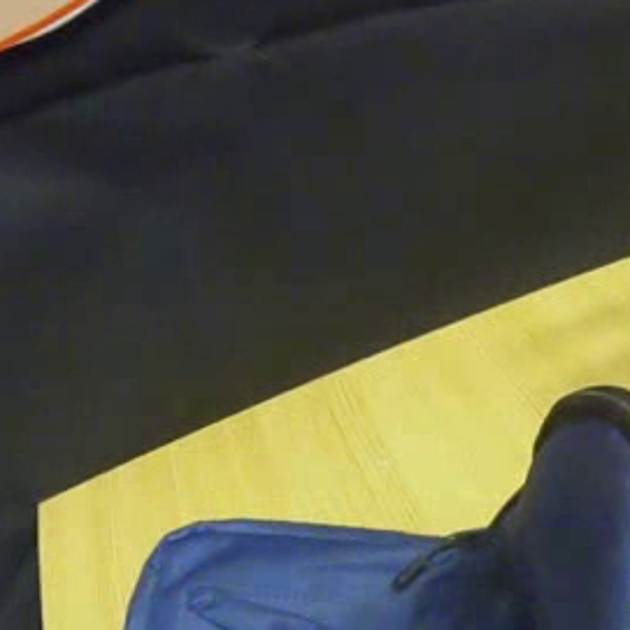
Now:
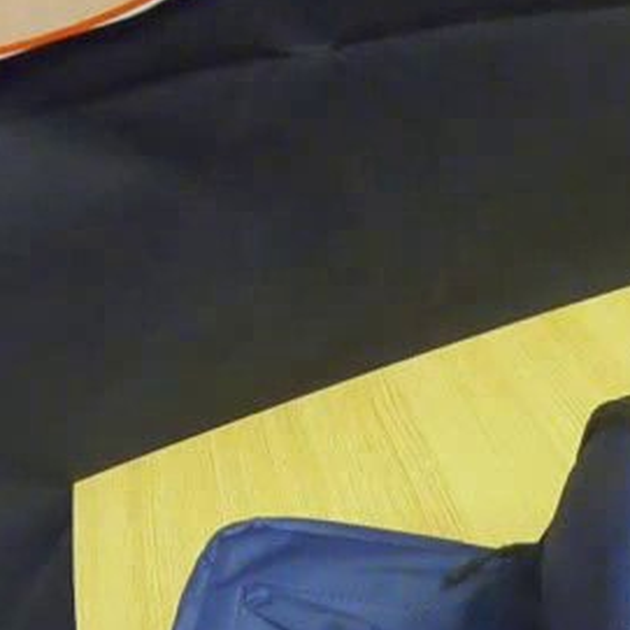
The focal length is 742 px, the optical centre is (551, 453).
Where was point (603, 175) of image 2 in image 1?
[540, 160]
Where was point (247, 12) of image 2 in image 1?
[165, 18]
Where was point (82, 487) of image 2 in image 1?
[47, 506]
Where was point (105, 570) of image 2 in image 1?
[71, 587]
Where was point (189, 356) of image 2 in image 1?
[138, 367]
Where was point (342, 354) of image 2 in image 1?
[292, 356]
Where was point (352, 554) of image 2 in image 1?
[298, 553]
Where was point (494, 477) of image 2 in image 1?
[450, 472]
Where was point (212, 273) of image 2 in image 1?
[153, 280]
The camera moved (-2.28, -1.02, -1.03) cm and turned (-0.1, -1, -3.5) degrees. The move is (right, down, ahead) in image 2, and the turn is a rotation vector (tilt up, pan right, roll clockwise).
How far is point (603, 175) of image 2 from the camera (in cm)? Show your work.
Same point in image 1: (540, 160)
Lens distortion: too large to triangulate
Depth by eye ≈ 53.1 cm
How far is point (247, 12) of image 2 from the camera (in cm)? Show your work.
Same point in image 1: (165, 18)
Lens distortion: too large to triangulate
Depth by eye ≈ 31.3 cm
